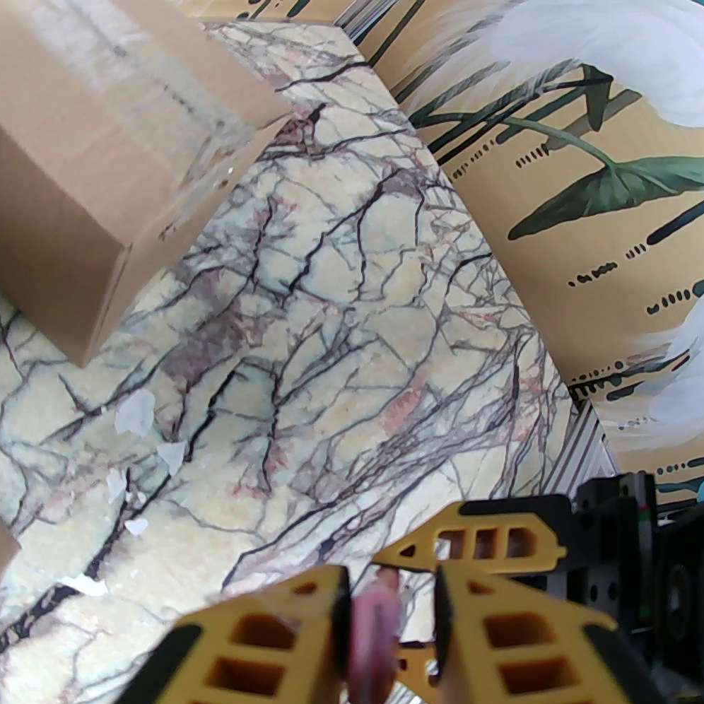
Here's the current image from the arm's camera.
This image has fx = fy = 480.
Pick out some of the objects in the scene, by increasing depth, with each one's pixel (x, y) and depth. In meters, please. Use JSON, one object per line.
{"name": "white paper scrap", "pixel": [85, 584], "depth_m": 0.211}
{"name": "white paper scrap", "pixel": [116, 482], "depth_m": 0.251}
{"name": "white paper scrap", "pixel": [135, 415], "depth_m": 0.274}
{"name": "white paper scrap", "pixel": [172, 454], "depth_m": 0.284}

